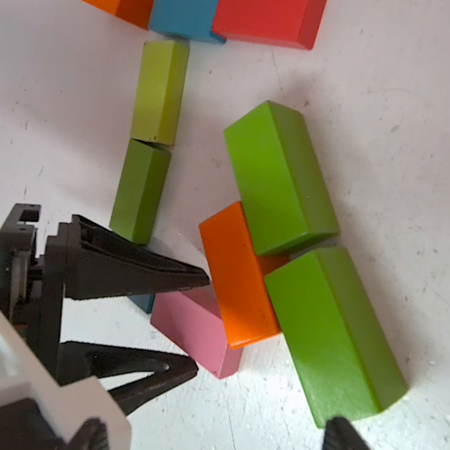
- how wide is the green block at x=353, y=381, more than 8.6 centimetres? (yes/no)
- No
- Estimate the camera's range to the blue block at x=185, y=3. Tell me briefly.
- The blue block at x=185, y=3 sits 26.1 centimetres from the camera.
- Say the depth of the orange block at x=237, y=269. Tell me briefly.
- From the lens, the orange block at x=237, y=269 is about 20.6 centimetres away.
